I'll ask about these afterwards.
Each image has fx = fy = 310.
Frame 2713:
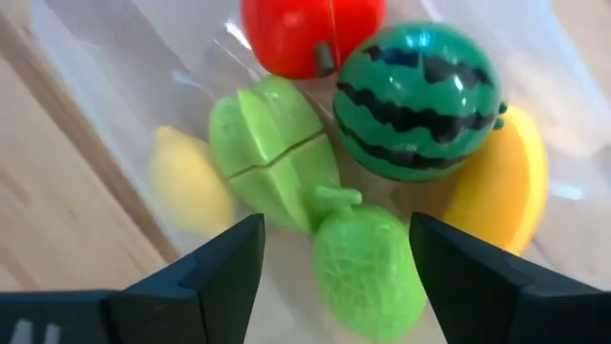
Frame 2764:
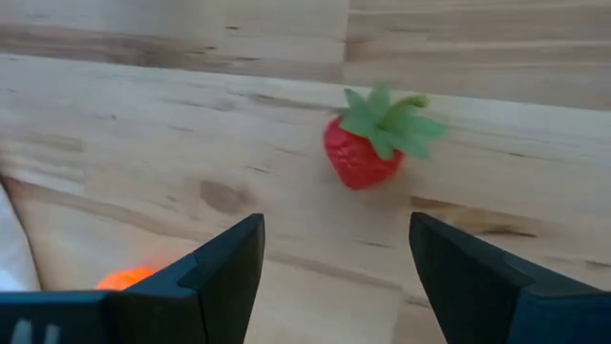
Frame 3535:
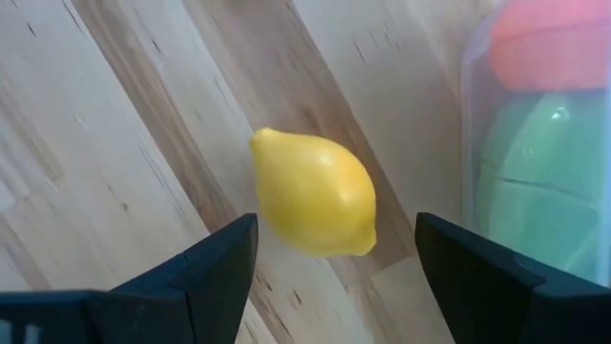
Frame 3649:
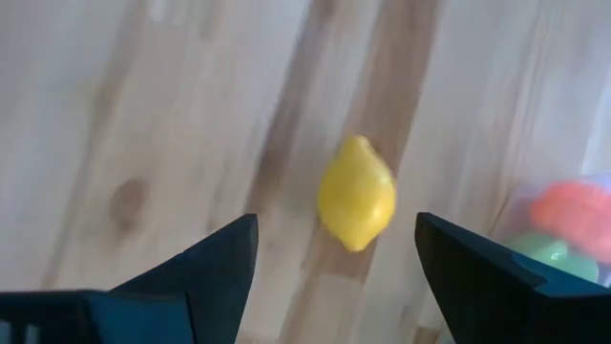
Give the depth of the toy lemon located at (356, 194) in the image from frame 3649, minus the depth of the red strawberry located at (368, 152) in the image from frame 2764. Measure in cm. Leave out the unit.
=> 4.2
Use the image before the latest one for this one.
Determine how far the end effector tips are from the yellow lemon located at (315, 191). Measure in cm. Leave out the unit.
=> 1.4
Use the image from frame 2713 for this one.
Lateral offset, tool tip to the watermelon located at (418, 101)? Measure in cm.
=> 2.3 to the right
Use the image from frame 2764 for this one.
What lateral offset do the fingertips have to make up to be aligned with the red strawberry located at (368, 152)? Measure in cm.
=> 1.3 to the right
